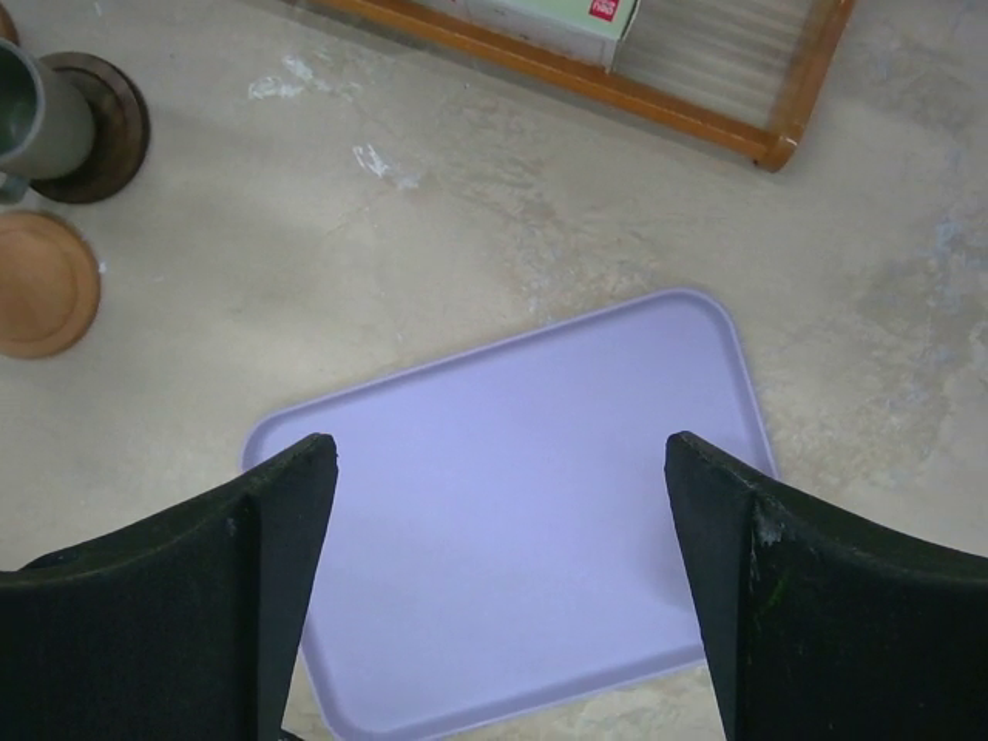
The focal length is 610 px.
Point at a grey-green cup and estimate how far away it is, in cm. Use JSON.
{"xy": [47, 116], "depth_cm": 31.8}
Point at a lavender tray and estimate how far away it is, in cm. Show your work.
Location: (502, 578)
Edges: (474, 350), (582, 695)
Size in the image = √((582 - 474)² + (695 - 350)²) = 362 px
True size ≈ 22.4 cm
Depth = focal length × true size / size in the image = 610 × 22.4 / 362 = 37.7 cm
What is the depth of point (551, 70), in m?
0.33
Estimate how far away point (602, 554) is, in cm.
37.2
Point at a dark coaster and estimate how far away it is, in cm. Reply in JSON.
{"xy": [115, 99], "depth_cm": 36.3}
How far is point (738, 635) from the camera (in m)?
0.10
